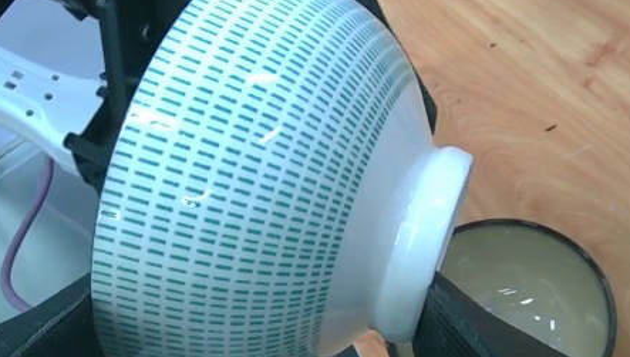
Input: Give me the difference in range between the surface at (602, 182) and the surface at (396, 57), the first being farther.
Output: 29.3 cm, approximately.
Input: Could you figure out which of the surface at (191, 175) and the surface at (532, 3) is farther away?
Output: Looks like the surface at (532, 3).
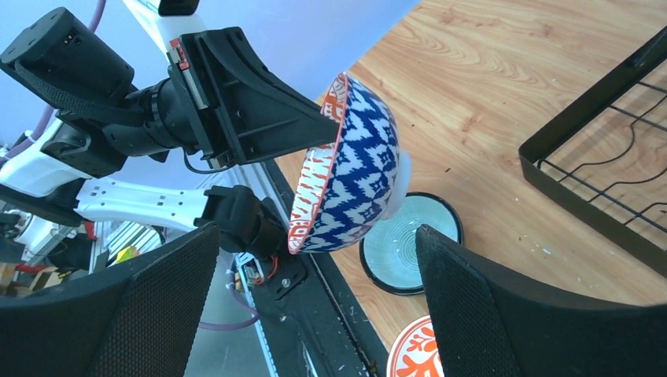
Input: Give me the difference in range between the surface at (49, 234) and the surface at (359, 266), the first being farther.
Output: 62.5 cm, approximately.
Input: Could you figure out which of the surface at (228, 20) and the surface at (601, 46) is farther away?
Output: Looks like the surface at (228, 20).
